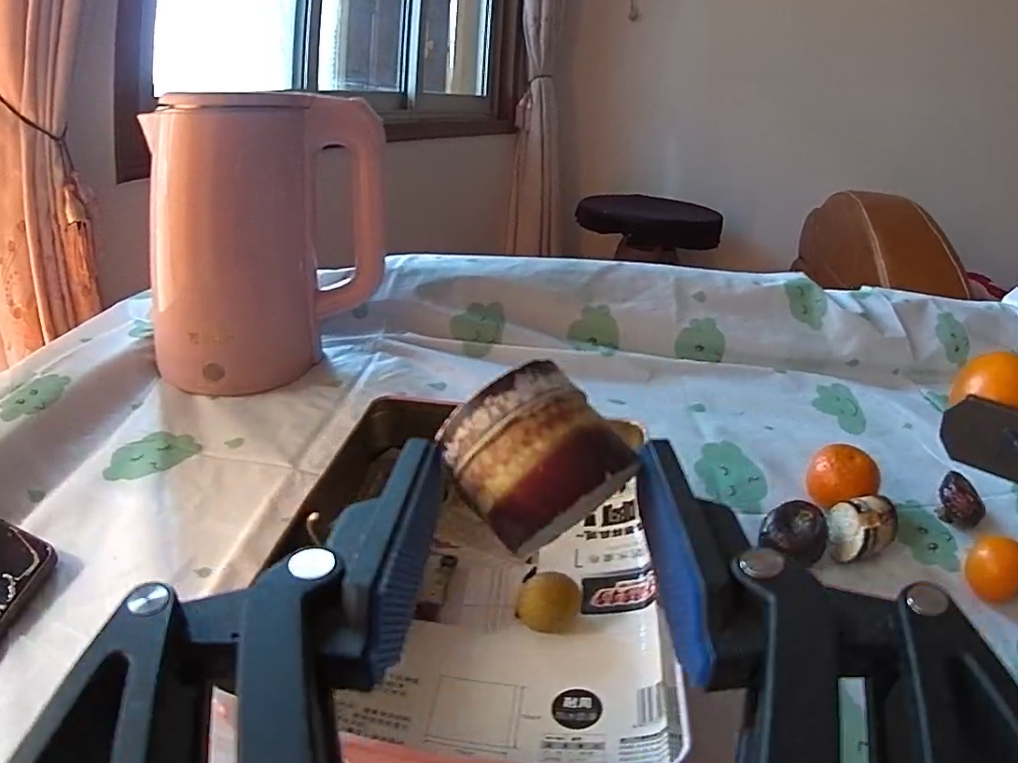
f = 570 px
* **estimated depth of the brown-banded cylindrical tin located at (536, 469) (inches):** 4
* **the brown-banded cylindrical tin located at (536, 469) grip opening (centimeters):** 3
